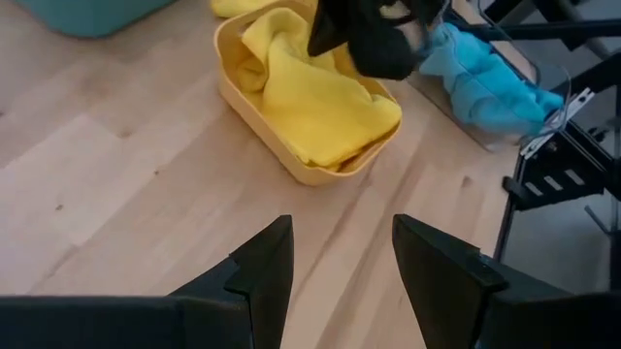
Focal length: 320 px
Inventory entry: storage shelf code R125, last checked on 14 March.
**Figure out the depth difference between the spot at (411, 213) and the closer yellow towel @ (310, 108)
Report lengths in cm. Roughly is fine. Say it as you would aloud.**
nine centimetres

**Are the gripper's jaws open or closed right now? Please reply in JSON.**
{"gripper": "open"}

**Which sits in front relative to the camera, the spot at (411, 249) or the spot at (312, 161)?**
the spot at (411, 249)

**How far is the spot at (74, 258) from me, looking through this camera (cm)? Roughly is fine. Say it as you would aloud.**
twenty-seven centimetres

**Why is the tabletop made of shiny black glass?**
It isn't black glass; the tabletop looks like pale wood.

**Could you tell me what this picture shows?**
A gripper's two dark jaws reach over a pale wooden table with a small tub of yellow cloth on it, while a bright blue crumpled item and dark equipment sit off to the right.

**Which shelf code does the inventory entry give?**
The shelf code is R125.

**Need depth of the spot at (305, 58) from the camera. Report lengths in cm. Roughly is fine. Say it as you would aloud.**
thirty-seven centimetres

